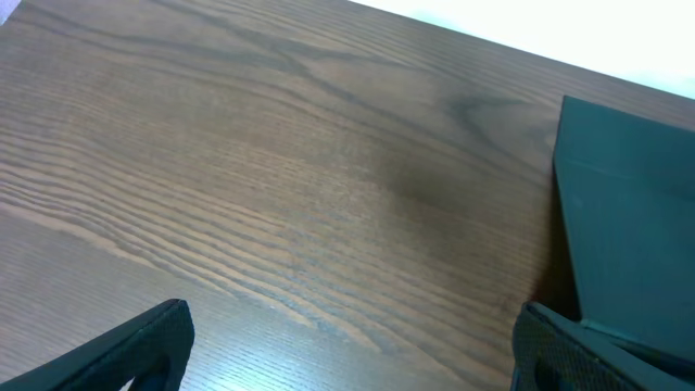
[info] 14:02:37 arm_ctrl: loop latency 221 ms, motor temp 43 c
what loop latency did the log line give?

the loop latency was 221 ms.

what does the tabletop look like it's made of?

wood, with visible grain

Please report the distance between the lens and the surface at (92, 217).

~13.2 inches.

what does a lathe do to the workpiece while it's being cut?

it spins it

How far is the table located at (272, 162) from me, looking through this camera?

~13.9 inches.

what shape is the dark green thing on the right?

it looks boxy, with flat sides and straight edges.

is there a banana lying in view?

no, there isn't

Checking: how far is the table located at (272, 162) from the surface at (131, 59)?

~8.1 inches.

